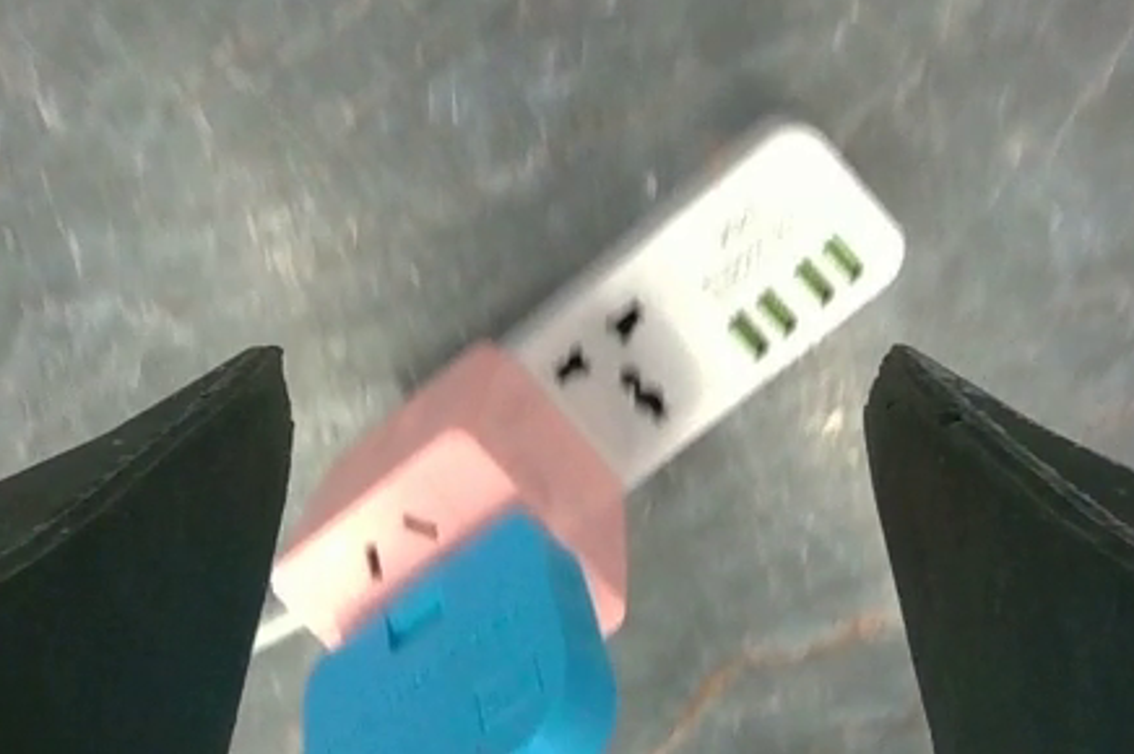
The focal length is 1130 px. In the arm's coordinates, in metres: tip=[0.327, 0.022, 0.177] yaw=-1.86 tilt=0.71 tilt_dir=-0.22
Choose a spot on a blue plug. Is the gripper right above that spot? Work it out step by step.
Blue plug: at (461, 700)
Spot straight below the gripper: (621, 191)
Error right in the picture ≈ -0.025 m
Error up in the picture ≈ -0.077 m
Picture right, in the arm's axes = (cos(yaw), sin(yaw)) = (cos(-1.86), sin(-1.86)) = (-0.285, -0.958)
Picture up, in the arm's axes = (-sin(yaw), cos(yaw)) = (0.958, -0.285)
Move = error right × picture right + error up × picture up = -0.025 × (-0.285, -0.958) + (-0.077) × (0.958, -0.285) = (-0.067, 0.046) m
Goal = tip + move = (0.327, 0.022) + (-0.067, 0.046) = (0.260, 0.068) m
Length of the move = √((-0.067)² + 0.046²) = 0.081 m
Lined up (within 0.02 m)? 0.081 ≥ 0.02, so no
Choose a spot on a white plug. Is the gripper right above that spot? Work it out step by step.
White plug: at (752, 266)
Spot straight below the gripper: (621, 191)
Error right in the picture ≈ 0.035 m
Error up in the picture ≈ -0.015 m
Picture right, in the arm's axes = (cos(yaw), sin(yaw)) = (cos(-1.86), sin(-1.86)) = (-0.285, -0.958)
Picture up, in the arm's axes = (-sin(yaw), cos(yaw)) = (0.958, -0.285)
Move = error right × picture right + error up × picture up = 0.035 × (-0.285, -0.958) + (-0.015) × (0.958, -0.285) = (-0.024, -0.029) m
Goal = tip + move = (0.327, 0.022) + (-0.024, -0.029) = (0.303, -0.007) m
Length of the move = √((-0.024)² + (-0.029)²) = 0.038 m
Lined up (within 0.02 m)? 0.038 ≥ 0.02, so no
